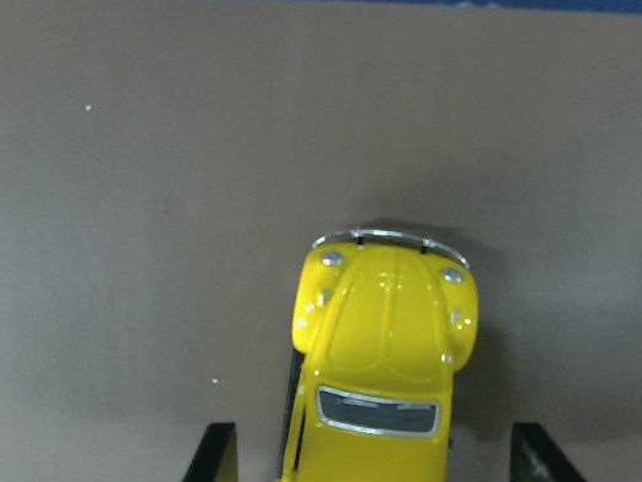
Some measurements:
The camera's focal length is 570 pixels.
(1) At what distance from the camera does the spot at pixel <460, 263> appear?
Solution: Around 162 mm.
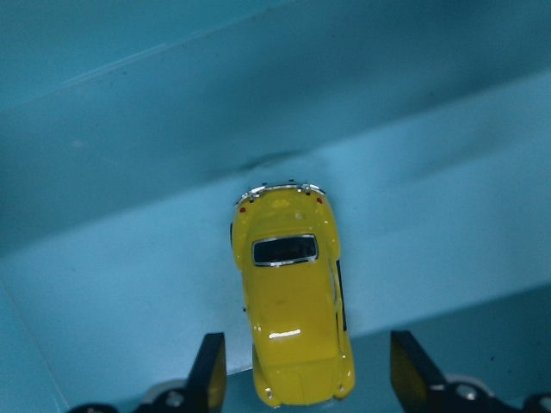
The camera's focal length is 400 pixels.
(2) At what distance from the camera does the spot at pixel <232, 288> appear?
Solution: Around 198 mm.
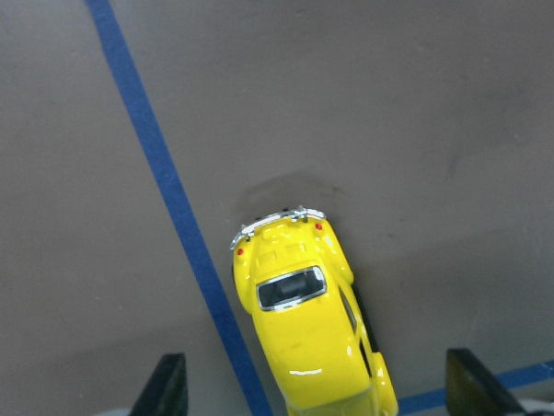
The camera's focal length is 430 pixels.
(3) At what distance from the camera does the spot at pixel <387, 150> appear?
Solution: Around 174 mm.
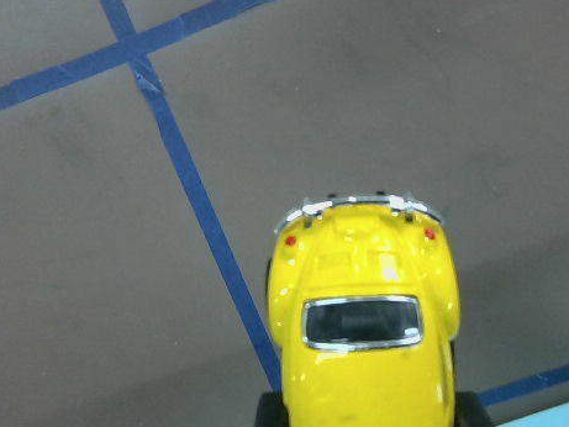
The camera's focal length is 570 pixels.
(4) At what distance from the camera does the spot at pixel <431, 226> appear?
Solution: Around 149 mm.
